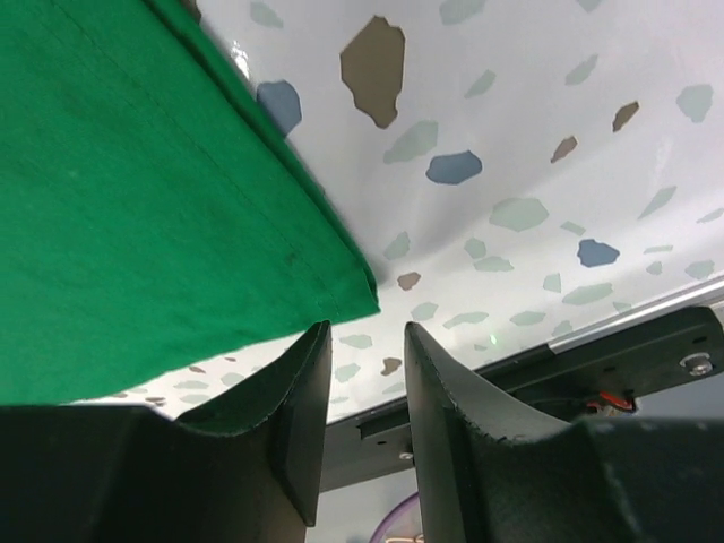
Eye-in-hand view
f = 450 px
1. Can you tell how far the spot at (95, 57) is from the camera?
About 9.3 cm
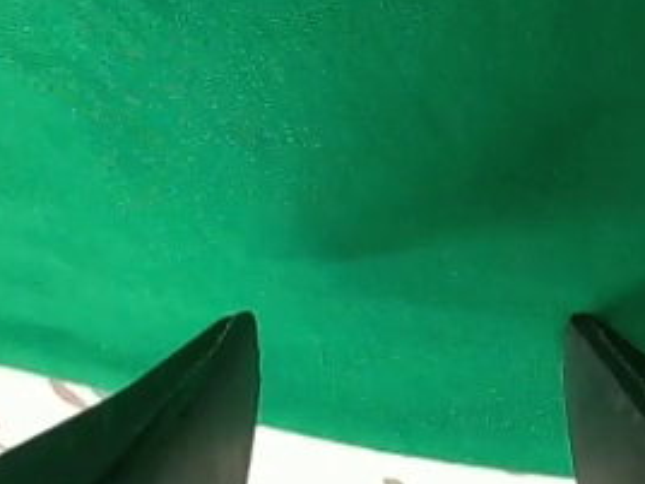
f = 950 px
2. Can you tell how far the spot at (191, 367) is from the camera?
About 12.0 cm
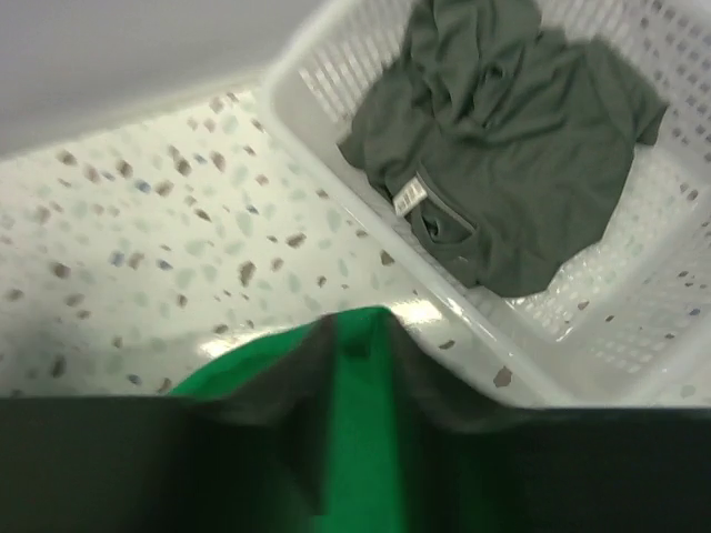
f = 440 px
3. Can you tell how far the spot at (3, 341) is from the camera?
About 46.8 cm
